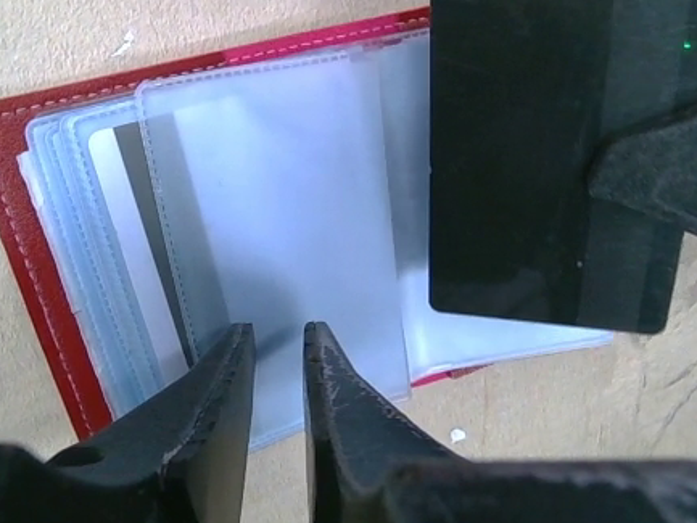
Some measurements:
Between pixel (680, 443) and pixel (564, 275), the one that lies farther from the camera is pixel (680, 443).
Judging by eye, pixel (10, 135) is 12.7 cm from the camera.
Looking through the camera, pixel (259, 100) is about 13.8 cm away.
Comparing pixel (638, 446) and pixel (565, 201), the more distant object is pixel (638, 446).
The distance from the camera to pixel (70, 375) is 14.8 cm.
distance from pixel (680, 443) to pixel (70, 375) is roughly 22.8 cm
